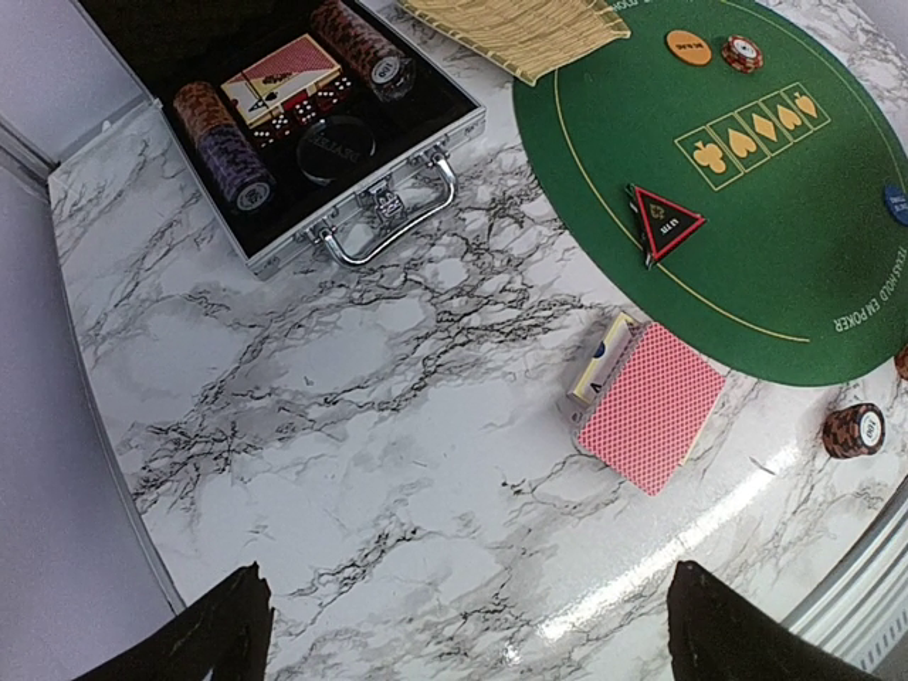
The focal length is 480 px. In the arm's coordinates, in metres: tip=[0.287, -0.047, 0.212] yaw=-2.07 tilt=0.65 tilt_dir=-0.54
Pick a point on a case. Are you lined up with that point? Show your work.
Case: pixel (175, 43)
Going straight down, the gripper lands at: (460, 503)
Error right in the picture: about -0.227 m
Error up in the picture: about 0.342 m
Picture right, in the arm's axes = (cos(yaw), sin(yaw)) = (cos(-2.07), sin(-2.07)) = (-0.479, -0.878)
Picture up, in the arm's axes = (-sin(yaw), cos(yaw)) = (0.878, -0.479)
Move = error right * picture right + error up * picture up = -0.227 * (-0.479, -0.878) + 0.342 * (0.878, -0.479) = (0.409, 0.035) m
New position = tip + move = (0.287, -0.047) + (0.409, 0.035) = (0.696, -0.012) m
Distance to move = sqrt(0.409^2 + 0.035^2) = 0.410 m
Lined up (within 0.02 m)? 0.410 >= 0.02, so no
